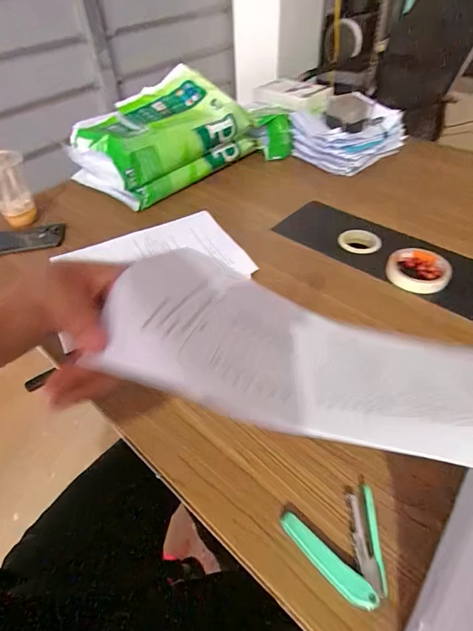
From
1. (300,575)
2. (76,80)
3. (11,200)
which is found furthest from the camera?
(76,80)

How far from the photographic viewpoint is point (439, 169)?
0.792m

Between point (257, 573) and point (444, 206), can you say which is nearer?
point (257, 573)

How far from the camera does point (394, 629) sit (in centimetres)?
29.1

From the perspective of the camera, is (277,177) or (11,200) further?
(277,177)

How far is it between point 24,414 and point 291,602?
1193mm

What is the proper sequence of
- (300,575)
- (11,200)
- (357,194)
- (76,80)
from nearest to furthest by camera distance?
(300,575) → (11,200) → (357,194) → (76,80)

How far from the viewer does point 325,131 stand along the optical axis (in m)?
0.785

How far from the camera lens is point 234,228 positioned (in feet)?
2.359

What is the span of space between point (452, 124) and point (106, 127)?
1486 millimetres

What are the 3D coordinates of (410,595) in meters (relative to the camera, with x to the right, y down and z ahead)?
(0.146, 0.234, 0.308)

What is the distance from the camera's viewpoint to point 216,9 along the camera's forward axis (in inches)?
51.73

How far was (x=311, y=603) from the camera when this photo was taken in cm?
31.1

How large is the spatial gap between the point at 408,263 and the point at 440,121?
41.82 inches

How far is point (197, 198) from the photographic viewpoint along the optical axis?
2.542ft

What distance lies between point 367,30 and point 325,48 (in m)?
1.095

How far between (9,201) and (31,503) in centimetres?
90.1

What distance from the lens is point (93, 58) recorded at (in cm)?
114.5

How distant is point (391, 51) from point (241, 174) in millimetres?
1288

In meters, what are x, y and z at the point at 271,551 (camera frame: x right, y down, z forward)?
(0.032, 0.217, 0.338)

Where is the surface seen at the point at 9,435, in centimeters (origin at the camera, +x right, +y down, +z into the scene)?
(-74.0, 39.0, 119.4)

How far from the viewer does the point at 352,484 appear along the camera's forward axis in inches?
14.55
